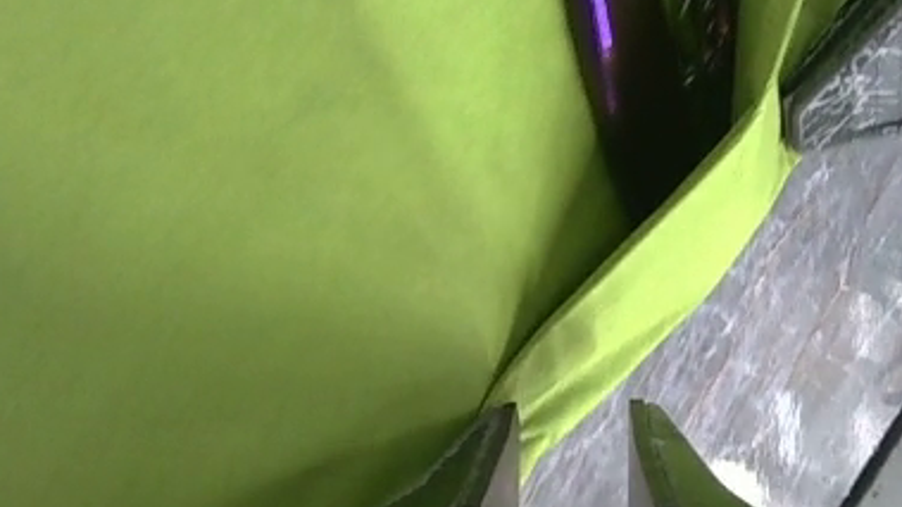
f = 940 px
**Question:** How far does the camera sit from the dark slender utensil at (x=655, y=144)? A rough figure will do.
**Answer:** Approximately 0.16 m.

**Question:** Compared with the jaws, is the dark slender utensil at (x=655, y=144) on the left or the right?
**Answer:** Right.

